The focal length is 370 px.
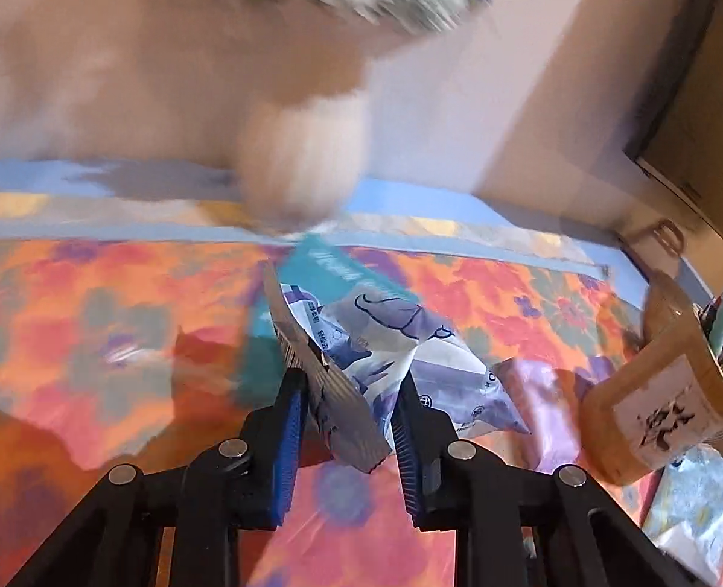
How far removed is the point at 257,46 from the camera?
0.24 m

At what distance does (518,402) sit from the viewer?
225 mm

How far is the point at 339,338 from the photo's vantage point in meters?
0.14

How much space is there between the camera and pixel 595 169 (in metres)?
0.46

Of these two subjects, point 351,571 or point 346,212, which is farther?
point 346,212

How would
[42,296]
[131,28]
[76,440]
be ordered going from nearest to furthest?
[76,440] → [42,296] → [131,28]

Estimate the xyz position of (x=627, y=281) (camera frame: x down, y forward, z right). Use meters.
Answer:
(-0.016, 0.473, 0.418)

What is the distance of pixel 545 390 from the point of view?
0.748 ft

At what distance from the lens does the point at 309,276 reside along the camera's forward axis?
0.753ft

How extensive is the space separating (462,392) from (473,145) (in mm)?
326

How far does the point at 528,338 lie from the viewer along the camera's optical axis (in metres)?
0.28

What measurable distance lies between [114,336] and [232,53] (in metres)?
0.23

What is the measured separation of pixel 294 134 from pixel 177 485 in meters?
0.20

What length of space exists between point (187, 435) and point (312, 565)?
0.283ft

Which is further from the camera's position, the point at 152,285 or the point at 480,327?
the point at 480,327

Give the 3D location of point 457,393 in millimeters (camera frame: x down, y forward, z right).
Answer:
(41, 145, 40)

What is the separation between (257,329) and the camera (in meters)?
0.21

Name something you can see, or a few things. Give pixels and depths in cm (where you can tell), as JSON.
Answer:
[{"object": "white-and-purple soft packet", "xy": [380, 358]}, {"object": "teal pouch", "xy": [326, 267], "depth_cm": 23.8}]
